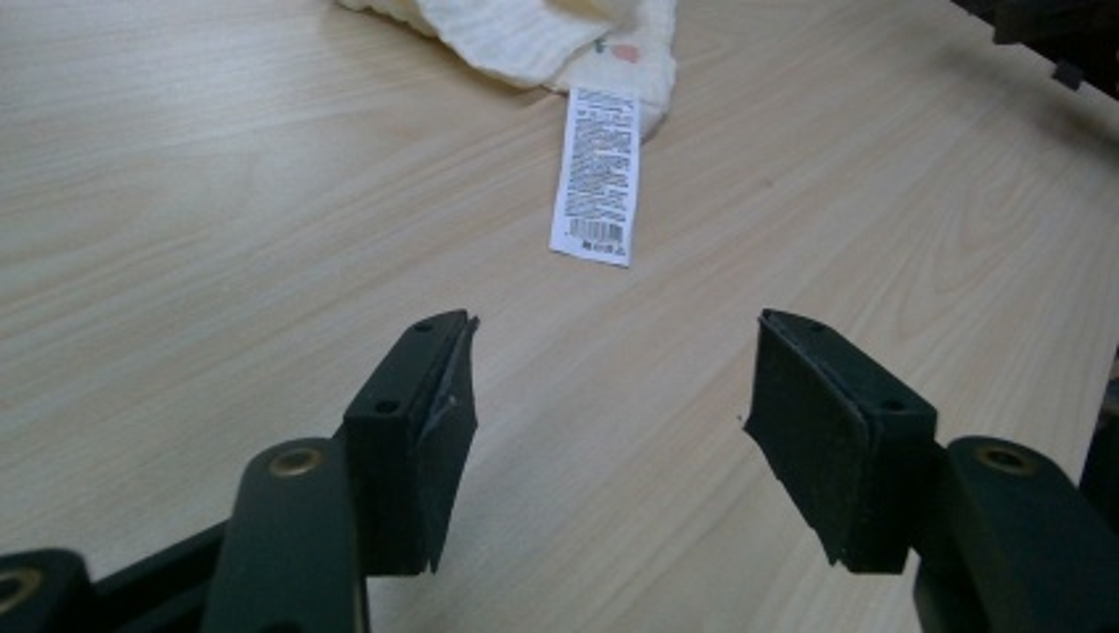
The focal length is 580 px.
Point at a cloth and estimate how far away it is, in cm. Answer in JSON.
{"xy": [558, 46], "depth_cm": 25.5}
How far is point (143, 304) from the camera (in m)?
0.144
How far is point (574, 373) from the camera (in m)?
0.167
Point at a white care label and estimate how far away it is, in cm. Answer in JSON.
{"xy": [595, 196], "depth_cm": 20.6}
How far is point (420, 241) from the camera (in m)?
0.179
